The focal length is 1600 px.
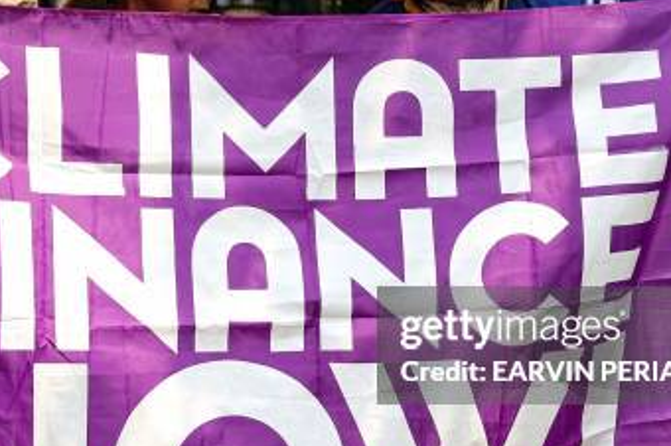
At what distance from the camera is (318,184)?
309 cm

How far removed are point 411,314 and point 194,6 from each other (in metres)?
0.82

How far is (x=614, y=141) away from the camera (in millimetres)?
3220

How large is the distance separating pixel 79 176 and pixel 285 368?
1.74 ft

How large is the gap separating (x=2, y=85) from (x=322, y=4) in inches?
654

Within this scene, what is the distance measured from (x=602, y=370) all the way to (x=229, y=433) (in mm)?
764

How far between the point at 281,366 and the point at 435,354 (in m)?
0.30

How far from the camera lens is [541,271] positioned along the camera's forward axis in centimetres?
315

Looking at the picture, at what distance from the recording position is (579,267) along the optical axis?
317 centimetres

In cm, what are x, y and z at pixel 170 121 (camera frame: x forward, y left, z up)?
(304, 31, 19)

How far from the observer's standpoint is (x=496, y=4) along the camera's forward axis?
3422 millimetres

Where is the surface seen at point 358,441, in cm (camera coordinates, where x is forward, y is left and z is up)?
(304, -4, -41)

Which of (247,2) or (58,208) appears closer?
(58,208)

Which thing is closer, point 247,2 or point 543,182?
point 543,182

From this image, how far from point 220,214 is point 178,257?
0.12 meters

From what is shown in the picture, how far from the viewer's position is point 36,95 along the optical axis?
9.84ft

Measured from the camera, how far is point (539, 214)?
10.3ft

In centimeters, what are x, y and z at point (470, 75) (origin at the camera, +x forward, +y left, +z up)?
(316, -27, 29)

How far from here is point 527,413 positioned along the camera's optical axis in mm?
3135

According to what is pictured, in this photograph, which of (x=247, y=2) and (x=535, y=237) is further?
(x=247, y=2)
